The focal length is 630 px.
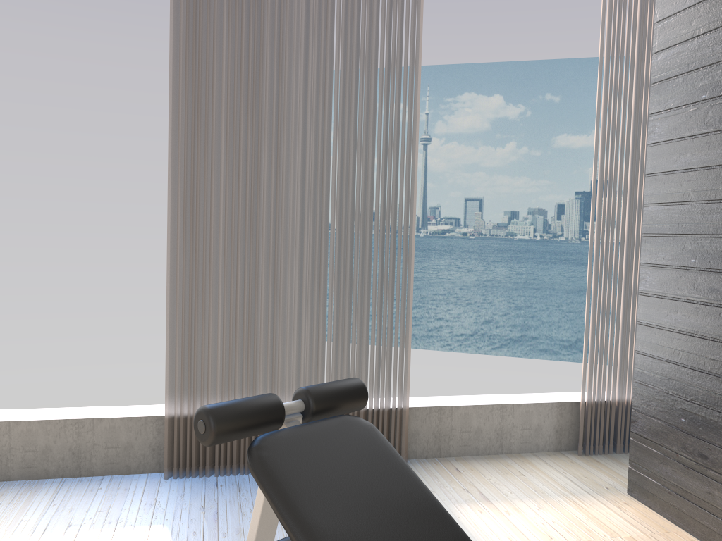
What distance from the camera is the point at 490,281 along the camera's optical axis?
104 feet

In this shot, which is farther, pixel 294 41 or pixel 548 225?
pixel 548 225

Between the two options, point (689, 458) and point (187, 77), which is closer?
point (689, 458)

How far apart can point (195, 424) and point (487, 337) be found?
3145 centimetres

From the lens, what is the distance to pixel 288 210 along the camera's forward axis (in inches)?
111

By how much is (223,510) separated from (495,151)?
1201 inches

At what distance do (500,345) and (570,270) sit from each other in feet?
16.7

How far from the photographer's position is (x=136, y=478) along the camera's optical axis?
2.74 metres

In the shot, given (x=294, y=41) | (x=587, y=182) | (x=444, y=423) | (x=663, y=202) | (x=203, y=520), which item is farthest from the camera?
(x=587, y=182)

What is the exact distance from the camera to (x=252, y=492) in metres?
2.64

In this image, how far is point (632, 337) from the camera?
10.6 feet

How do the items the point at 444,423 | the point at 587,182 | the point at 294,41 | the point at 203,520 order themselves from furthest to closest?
the point at 587,182, the point at 444,423, the point at 294,41, the point at 203,520

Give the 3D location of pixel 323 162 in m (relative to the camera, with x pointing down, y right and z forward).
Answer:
(-0.49, -0.17, 2.81)

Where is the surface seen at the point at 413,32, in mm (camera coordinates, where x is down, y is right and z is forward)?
(-1096, 241, 2872)

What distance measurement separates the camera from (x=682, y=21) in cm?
246

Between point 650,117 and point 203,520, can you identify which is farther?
point 650,117

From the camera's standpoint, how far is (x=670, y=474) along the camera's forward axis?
249 cm

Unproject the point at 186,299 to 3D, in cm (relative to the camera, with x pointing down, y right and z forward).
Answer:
(13, -76, 272)

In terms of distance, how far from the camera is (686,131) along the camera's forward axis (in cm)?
243

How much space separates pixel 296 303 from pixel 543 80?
30.6m

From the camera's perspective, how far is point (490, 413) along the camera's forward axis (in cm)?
316

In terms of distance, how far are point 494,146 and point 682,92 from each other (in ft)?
97.8

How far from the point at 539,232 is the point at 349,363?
2937 cm
